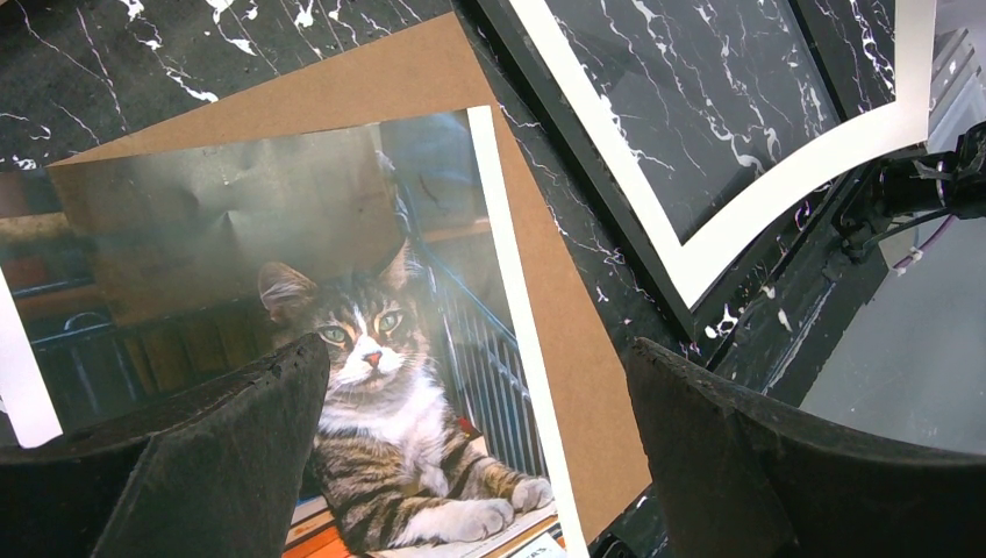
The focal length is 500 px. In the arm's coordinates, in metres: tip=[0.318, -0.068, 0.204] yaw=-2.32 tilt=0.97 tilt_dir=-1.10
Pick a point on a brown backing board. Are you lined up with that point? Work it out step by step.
Brown backing board: pixel (408, 76)
Where the gripper would land if lowered vertically: (346, 314)
Error right in the picture ≈ 0.038 m
Error up in the picture ≈ 0.157 m
Picture right, in the arm's axes = (cos(yaw), sin(yaw)) = (cos(-2.32), sin(-2.32)) = (-0.681, -0.732)
Picture up, in the arm's axes = (-sin(yaw), cos(yaw)) = (0.732, -0.681)
Move = error right · picture right + error up · picture up = 0.038 · (-0.681, -0.732) + 0.157 · (0.732, -0.681) = (0.089, -0.135) m
Goal = tip + move = (0.318, -0.068) + (0.089, -0.135) = (0.407, -0.203) m
Length of the move = √(0.089² + (-0.135)²) = 0.162 m
Lined up (within 0.02 m)? 0.162 ≥ 0.02, so no
